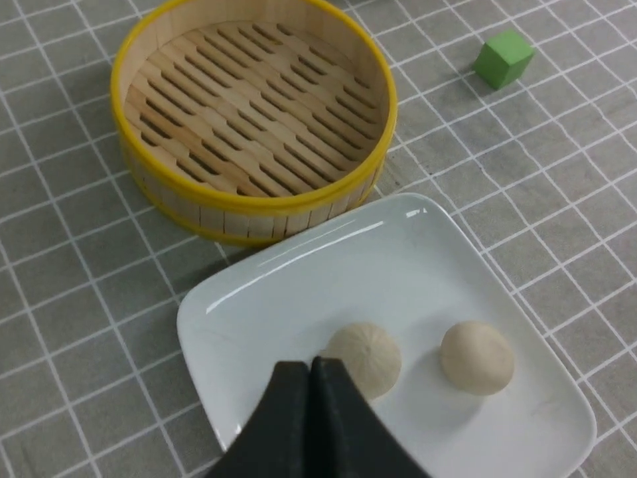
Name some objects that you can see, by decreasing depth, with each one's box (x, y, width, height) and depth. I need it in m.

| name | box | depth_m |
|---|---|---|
| green cube | [473, 29, 61, 61] | 0.544 |
| round bamboo steamer basket | [111, 0, 286, 246] | 0.497 |
| white plastic tray | [178, 194, 418, 284] | 0.474 |
| beige round bun | [440, 321, 75, 75] | 0.402 |
| beige round bun | [321, 323, 81, 77] | 0.398 |

